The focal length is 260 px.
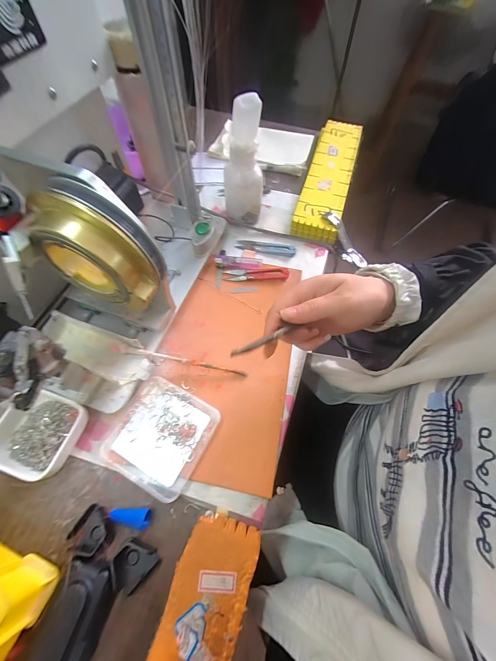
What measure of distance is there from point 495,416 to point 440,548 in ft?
0.313

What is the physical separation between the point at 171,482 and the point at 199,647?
0.130 meters

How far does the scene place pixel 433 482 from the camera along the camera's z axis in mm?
194

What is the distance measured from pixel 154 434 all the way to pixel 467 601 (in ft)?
0.931

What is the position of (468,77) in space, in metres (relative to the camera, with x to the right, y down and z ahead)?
(0.942, -1.079, 1.110)

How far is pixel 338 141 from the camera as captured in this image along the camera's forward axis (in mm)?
561

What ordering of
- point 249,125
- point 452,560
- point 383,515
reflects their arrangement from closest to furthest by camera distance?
point 452,560 → point 383,515 → point 249,125

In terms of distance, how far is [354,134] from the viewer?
576mm

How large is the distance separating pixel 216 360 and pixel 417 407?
22.8 centimetres

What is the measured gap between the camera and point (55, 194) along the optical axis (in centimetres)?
19.0

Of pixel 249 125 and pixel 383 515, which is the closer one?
pixel 383 515

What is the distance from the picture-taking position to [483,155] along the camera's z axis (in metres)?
0.931

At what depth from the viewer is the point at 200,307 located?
1.271ft

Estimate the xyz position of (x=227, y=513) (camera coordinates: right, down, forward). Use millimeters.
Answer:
(-22, 194, 276)

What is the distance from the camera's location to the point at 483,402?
18.7 centimetres

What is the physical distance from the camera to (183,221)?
16.89 inches

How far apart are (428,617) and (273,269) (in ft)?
1.259

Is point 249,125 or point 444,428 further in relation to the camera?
point 249,125

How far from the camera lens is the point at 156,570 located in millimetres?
253

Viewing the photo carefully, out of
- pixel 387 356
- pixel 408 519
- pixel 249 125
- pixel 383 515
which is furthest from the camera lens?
pixel 249 125

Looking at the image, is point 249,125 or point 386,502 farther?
point 249,125

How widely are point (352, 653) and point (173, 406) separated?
10.21 inches

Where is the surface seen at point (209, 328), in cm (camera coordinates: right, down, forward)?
(-5.6, -0.3, 37.4)
